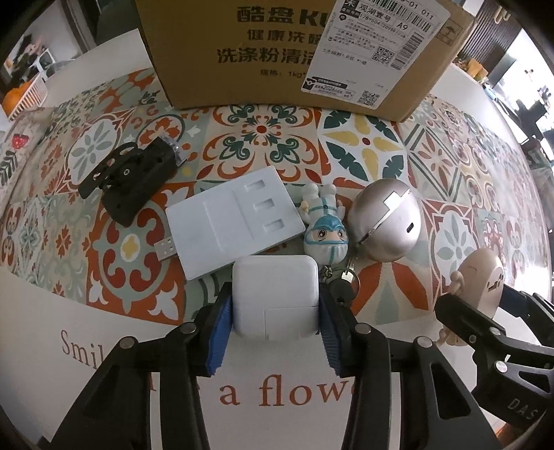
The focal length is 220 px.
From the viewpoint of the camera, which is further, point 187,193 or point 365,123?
point 365,123

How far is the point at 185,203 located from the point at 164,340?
0.274 ft

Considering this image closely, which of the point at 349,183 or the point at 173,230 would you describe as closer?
the point at 173,230

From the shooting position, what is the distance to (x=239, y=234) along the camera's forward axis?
0.398 feet

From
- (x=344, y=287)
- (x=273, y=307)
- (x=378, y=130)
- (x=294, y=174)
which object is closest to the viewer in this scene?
(x=273, y=307)

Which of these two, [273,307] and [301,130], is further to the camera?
[301,130]

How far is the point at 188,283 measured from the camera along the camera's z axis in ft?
0.416

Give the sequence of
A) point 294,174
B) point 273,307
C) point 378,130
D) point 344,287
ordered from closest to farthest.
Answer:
point 273,307 → point 344,287 → point 294,174 → point 378,130

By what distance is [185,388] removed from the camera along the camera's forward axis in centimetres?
4.5

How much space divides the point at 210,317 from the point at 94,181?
107mm

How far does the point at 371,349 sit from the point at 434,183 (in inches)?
7.15

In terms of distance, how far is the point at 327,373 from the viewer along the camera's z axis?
0.378ft

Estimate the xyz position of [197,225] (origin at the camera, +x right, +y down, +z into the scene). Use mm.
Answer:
(-47, 0, 121)

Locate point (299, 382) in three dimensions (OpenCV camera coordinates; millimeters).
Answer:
(15, 103, 112)

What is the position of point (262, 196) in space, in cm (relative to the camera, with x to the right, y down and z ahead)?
(-0.9, -1.7, 12.9)

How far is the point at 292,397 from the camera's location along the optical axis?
0.109 m

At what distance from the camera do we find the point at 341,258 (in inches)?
4.64

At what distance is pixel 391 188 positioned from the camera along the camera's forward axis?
124mm

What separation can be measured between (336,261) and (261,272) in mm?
43

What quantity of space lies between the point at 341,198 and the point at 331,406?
154mm

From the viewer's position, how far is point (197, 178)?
0.148 metres

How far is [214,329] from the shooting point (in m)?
0.076

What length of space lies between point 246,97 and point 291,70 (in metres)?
0.048
